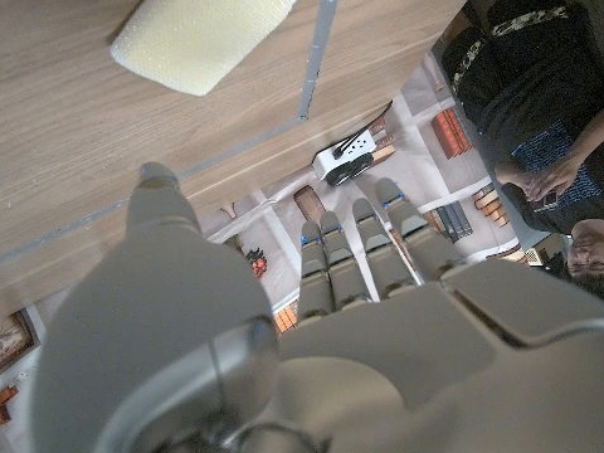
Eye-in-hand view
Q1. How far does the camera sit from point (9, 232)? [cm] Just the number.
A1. 31.5

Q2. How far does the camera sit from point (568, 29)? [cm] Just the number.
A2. 96.7

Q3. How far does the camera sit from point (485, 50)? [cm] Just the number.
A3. 108.5

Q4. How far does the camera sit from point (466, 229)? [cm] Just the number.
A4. 68.1

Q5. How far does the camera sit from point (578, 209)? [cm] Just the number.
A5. 101.2

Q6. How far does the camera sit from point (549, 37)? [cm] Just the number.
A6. 97.6

